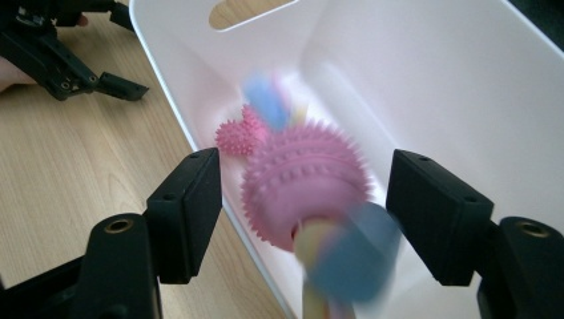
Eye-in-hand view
Going straight from the surface at (504,43) to the surface at (428,101) covers 0.068 m.
distance from the surface at (142,227) to the surface at (490,36) is roughly 0.211 m
The distance between the camera and the surface at (428,101) comes out to 0.232 m.
Comparing how far the surface at (92,219) and the surface at (516,154) are from the camera, the nearer is the surface at (516,154).
The camera depth at the surface at (504,43) is 0.168 m.
Out of the surface at (204,88) and the surface at (490,36), closest to the camera is the surface at (490,36).
The z-distance from the camera to the surface at (142,227) is 0.065 m.
